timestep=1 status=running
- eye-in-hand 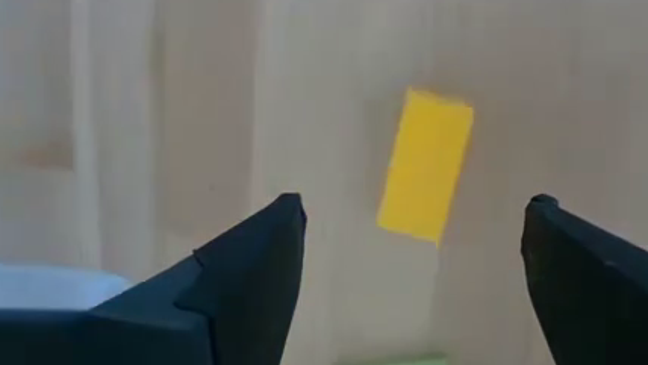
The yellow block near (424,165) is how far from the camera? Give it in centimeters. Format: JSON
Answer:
{"result_cm": 20.6}
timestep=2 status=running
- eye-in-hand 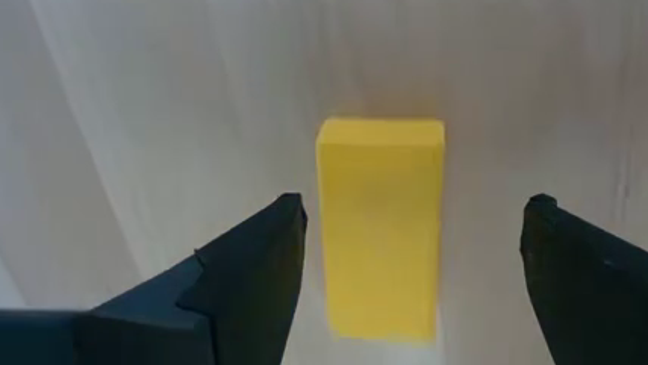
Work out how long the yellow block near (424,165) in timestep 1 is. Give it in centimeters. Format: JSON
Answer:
{"result_cm": 6.0}
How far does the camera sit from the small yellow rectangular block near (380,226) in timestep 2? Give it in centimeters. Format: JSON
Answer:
{"result_cm": 11.4}
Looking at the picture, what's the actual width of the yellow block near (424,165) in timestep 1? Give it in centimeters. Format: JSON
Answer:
{"result_cm": 2.9}
